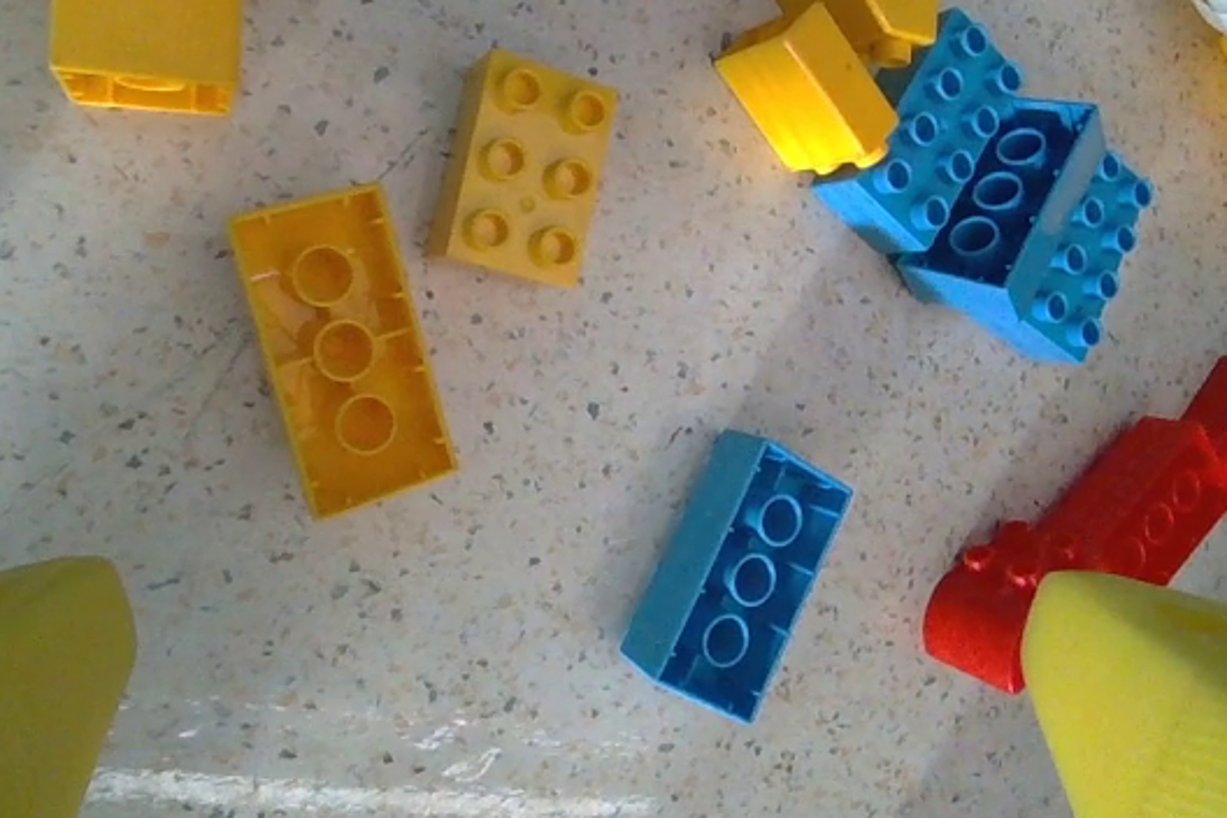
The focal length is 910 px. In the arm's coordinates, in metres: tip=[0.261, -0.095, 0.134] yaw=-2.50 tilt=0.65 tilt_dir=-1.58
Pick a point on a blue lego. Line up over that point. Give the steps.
Blue lego: pixel (726, 598)
Where the gripper would land: (368, 459)
Gap right in the image ~ 0.090 m
Gap up in the image ~ -0.041 m
Image right, in the arm's axes = (cos(yaw), sin(yaw)) = (cos(-2.50), sin(-2.50)) = (-0.801, -0.598)
Image up, in the arm's axes = (-sin(yaw), cos(yaw)) = (0.598, -0.801)
Move = gap right * image right + gap up * image up = 0.090 * (-0.801, -0.598) + (-0.041) * (0.598, -0.801) = (-0.097, -0.021) m
New position = tip + move = (0.261, -0.095) + (-0.097, -0.021) = (0.164, -0.116) m
Length of the move = sqrt((-0.097)**2 + (-0.021)**2) = 0.099 m
Already lined up (within 0.02 m)? 0.099 >= 0.02, so no
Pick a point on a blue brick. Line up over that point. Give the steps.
Blue brick: pixel (1039, 235)
Where the gripper would land: (368, 459)
Gap right in the image ~ 0.178 m
Gap up in the image ~ 0.052 m
Image right, in the arm's axes = (cos(yaw), sin(yaw)) = (cos(-2.50), sin(-2.50)) = (-0.801, -0.598)
Image up, in the arm's axes = (-sin(yaw), cos(yaw)) = (0.598, -0.801)
Move = gap right * image right + gap up * image up = 0.178 * (-0.801, -0.598) + 0.052 * (0.598, -0.801) = (-0.111, -0.148) m
New position = tip + move = (0.261, -0.095) + (-0.111, -0.148) = (0.150, -0.243) m
Length of the move = sqrt((-0.111)**2 + (-0.148)**2) = 0.185 m
Already lined up (within 0.02 m)? 0.185 >= 0.02, so no
